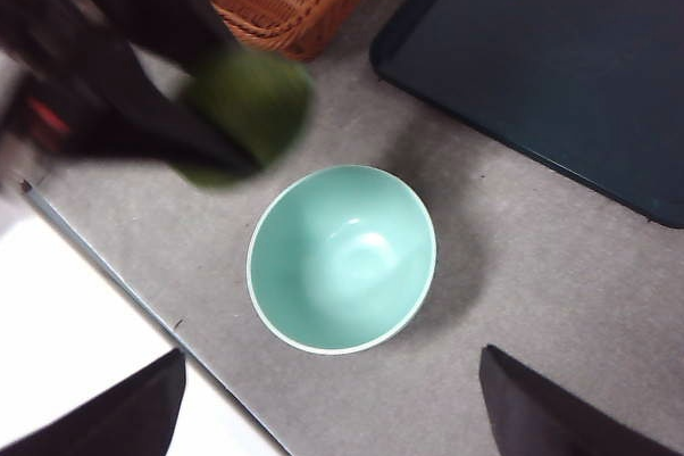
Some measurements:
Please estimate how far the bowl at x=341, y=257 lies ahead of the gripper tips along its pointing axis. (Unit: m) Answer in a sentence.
The approach depth from the fingertips to the bowl at x=341, y=257 is about 0.231 m.
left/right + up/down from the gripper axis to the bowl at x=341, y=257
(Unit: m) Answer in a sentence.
The gripper should go 0.006 m to the right and 0.071 m down.
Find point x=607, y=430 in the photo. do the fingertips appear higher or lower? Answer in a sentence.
The fingertips are higher in the photo.
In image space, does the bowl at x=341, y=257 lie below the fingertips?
No.
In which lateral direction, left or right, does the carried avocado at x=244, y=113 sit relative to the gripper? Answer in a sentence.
Relative to the end effector, the carried avocado at x=244, y=113 falls on the left.
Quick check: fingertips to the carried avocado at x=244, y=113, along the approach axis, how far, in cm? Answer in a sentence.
To be level with the carried avocado at x=244, y=113, the gripper must still advance 9.3 cm.
